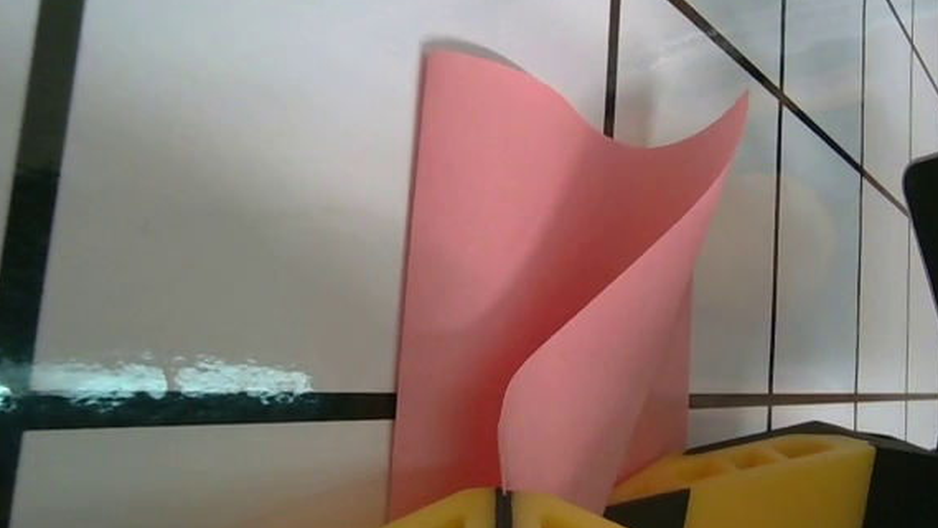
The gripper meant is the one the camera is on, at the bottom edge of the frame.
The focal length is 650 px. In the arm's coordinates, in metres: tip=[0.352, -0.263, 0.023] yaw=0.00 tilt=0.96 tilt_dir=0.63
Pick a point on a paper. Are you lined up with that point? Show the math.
Paper: at (548, 266)
Spot straight below the gripper: (438, 505)
Error right in the picture ≈ 0.023 m
Error up in the picture ≈ 0.039 m
Picture right, in the arm's axes = (cos(yaw), sin(yaw)) = (cos(0.00), sin(0.00)) = (1.000, 0.000)
Picture up, in the arm's axes = (-sin(yaw), cos(yaw)) = (0.000, 1.000)
Move = error right * picture right + error up * picture up = 0.023 * (1.000, 0.000) + 0.039 * (0.000, 1.000) = (0.023, 0.039) m
Target = tip + move = (0.352, -0.263) + (0.023, 0.039) = (0.375, -0.224) m
Distance to move = sqrt(0.023^2 + 0.039^2) = 0.045 m
Lined up (within 0.02 m)? 0.045 >= 0.02, so no
